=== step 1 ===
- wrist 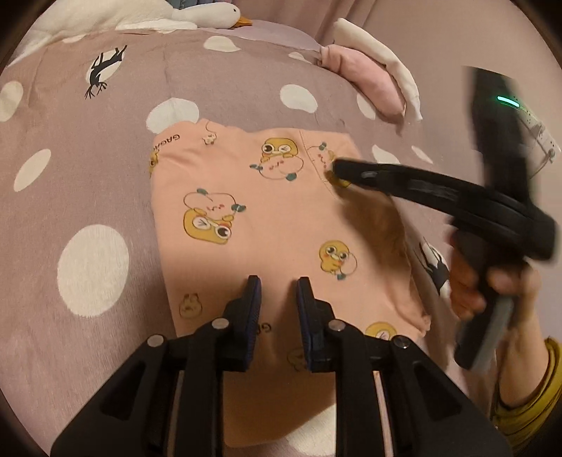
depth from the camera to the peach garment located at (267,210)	14.6 cm
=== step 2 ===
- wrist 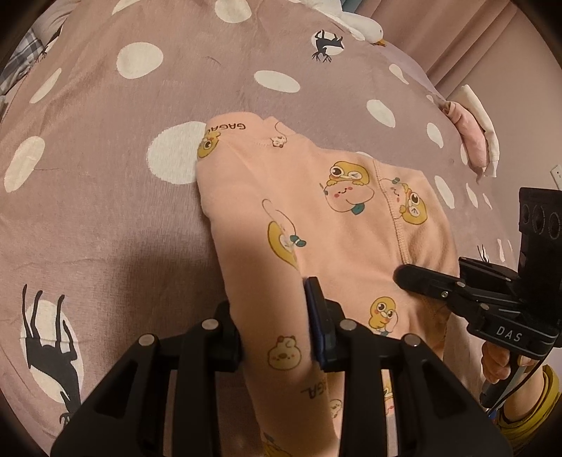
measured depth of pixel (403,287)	13.1 cm
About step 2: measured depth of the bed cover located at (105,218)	10.9 cm
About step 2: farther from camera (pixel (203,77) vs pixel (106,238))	pixel (203,77)
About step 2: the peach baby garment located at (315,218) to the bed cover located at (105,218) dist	14.4 cm
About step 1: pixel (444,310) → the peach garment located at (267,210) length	21.2 cm
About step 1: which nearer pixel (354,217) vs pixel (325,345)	pixel (325,345)
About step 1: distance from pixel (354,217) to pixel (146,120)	24.8 cm
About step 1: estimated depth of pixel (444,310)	17.3 cm
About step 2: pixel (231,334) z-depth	7.7 cm
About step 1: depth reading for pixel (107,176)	14.3 cm
